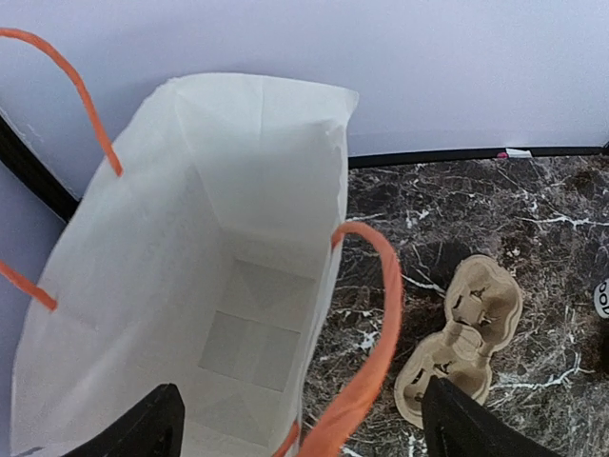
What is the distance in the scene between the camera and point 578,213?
439mm

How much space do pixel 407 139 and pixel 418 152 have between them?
0.113ft

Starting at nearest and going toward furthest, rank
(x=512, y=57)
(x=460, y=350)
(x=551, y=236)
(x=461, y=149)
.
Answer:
(x=460, y=350) → (x=512, y=57) → (x=551, y=236) → (x=461, y=149)

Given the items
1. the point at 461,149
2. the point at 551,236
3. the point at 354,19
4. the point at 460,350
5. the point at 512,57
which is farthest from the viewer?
the point at 461,149

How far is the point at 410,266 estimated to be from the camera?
40.1 cm

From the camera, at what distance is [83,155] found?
392 millimetres

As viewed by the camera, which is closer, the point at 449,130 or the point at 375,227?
the point at 375,227

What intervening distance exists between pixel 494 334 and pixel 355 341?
0.172 metres

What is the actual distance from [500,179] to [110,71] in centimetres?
57.7

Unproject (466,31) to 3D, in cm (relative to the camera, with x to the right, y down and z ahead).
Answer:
(20.3, -23.6, 30.3)

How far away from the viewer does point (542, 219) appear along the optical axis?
1.422ft

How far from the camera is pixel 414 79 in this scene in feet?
1.206

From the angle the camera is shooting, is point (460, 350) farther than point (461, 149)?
No

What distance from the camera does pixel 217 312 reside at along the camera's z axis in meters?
0.371

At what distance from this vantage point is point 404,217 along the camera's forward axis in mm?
433

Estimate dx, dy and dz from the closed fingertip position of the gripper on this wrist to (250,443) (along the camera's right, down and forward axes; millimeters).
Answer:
(-53, 183, 216)

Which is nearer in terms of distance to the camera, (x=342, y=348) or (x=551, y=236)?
(x=342, y=348)

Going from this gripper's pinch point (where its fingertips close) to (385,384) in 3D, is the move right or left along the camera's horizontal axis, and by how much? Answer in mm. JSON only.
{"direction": "right", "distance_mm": 100}

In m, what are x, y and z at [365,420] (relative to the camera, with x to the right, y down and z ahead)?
(0.078, 0.214, 0.319)

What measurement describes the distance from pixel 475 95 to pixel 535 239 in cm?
23.9

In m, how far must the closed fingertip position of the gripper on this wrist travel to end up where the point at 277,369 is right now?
0.275

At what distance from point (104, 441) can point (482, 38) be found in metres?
0.472

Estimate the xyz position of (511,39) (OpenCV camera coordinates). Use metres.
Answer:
(0.278, -0.246, 0.308)

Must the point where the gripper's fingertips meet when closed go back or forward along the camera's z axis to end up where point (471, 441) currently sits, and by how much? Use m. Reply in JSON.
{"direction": "back", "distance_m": 0.035}

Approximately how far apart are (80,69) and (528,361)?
2.150 ft

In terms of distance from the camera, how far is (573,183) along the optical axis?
1.542 ft

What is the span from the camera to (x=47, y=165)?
0.387 meters
